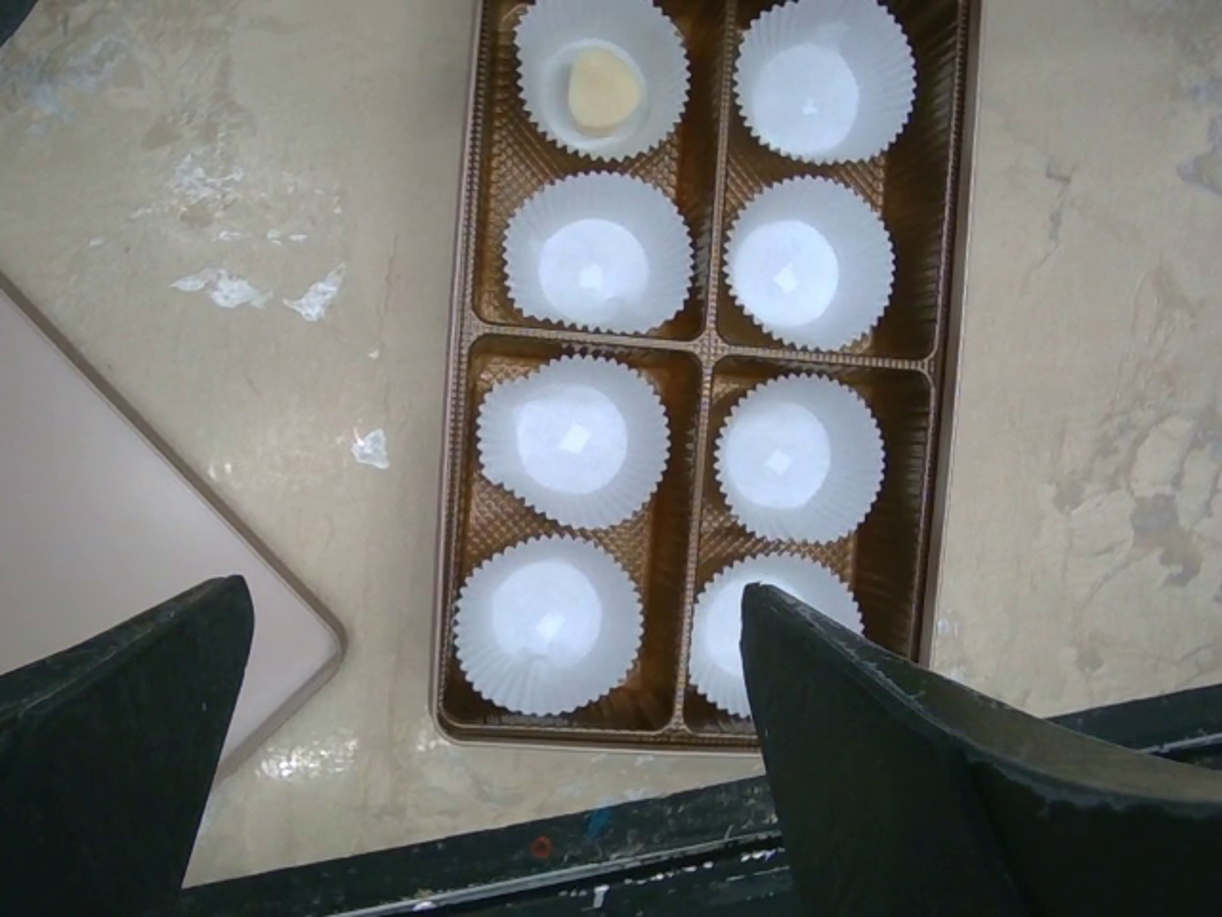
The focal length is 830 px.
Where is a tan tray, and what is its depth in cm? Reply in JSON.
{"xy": [705, 358], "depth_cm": 32.4}
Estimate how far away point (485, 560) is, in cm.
34.1
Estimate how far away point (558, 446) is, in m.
0.347
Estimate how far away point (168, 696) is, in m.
0.113
